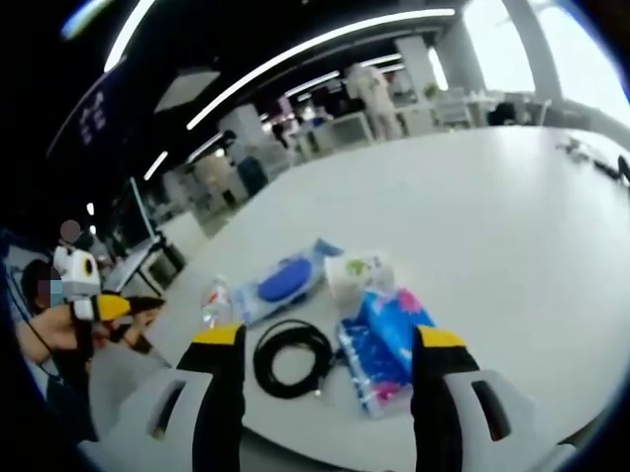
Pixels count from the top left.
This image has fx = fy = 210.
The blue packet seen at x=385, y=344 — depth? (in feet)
Maybe 0.6 feet.
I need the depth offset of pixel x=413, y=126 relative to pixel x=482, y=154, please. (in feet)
6.6 feet more distance.
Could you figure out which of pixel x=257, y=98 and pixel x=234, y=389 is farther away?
I think pixel x=257, y=98.
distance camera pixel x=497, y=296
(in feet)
About 0.6 feet from the camera.
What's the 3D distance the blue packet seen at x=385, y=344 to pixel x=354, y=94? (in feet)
I get 9.0 feet.
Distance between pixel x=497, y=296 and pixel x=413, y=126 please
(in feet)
They're about 10.1 feet apart.
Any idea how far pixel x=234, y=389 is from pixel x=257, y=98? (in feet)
approx 18.2 feet
